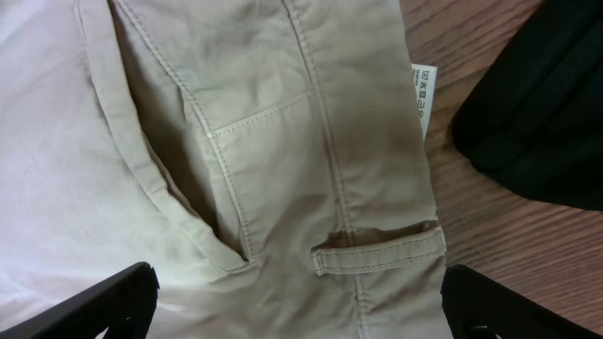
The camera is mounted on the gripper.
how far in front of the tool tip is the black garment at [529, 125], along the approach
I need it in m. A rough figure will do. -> 0.07 m
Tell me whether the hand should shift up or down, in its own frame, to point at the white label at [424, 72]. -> up
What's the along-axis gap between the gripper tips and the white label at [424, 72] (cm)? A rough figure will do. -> 9 cm
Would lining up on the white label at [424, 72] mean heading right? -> yes
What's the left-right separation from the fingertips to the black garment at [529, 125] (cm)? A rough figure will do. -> 11 cm to the right
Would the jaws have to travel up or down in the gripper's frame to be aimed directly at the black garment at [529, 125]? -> up
